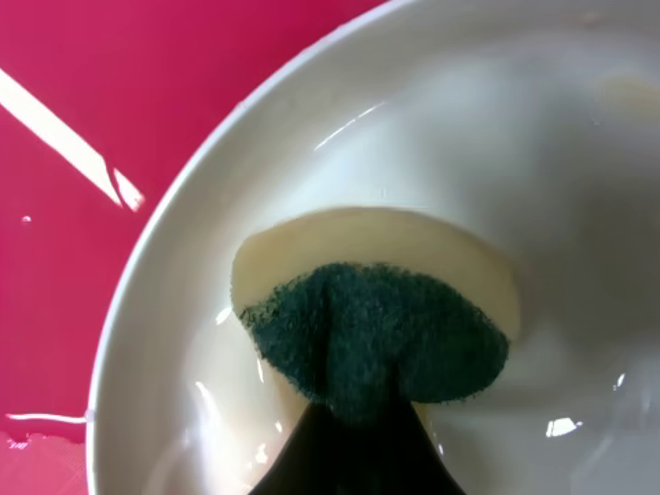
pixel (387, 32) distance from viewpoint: 8.3 centimetres
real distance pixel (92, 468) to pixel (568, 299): 10.9 centimetres
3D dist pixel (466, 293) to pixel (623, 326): 3.7 centimetres
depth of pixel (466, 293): 9.0 centimetres
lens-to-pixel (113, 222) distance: 9.4 centimetres
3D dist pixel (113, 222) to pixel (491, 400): 8.9 centimetres
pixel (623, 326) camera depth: 9.3 centimetres
